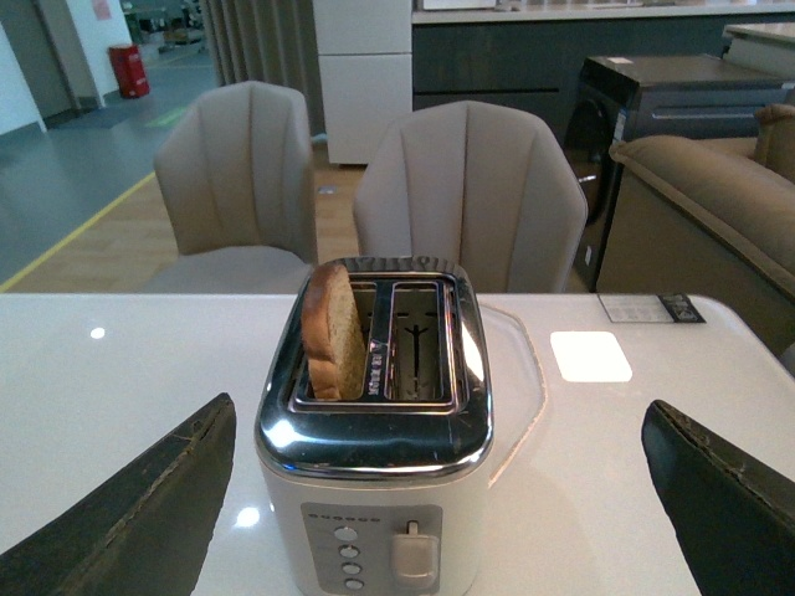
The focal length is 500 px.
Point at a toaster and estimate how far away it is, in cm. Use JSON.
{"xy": [377, 478], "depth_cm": 27.1}
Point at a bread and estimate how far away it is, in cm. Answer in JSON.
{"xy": [332, 340], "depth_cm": 32.8}
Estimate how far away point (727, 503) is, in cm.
7.7
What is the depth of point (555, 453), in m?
0.508
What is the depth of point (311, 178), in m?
1.352
